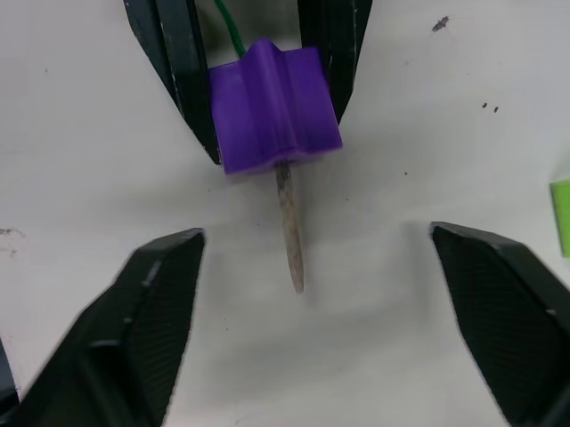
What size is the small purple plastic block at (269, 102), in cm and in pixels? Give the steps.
True size ≈ 3.0 cm
Edge pixels: (255, 43), (284, 160)
Apparent size = √((284 - 255)² + (160 - 43)²) = 121 px
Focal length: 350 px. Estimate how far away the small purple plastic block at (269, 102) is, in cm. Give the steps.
Distance from the camera = focal length × true size / apparent size = 350 × 3.0 / 121 = 8.7 cm
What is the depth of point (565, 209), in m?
0.125
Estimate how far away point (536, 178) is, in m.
0.126
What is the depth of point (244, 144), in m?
0.092
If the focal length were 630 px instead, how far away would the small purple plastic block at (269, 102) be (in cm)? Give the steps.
Distance from the camera = focal length × true size / apparent size = 630 × 3.0 / 121 = 15.6 cm
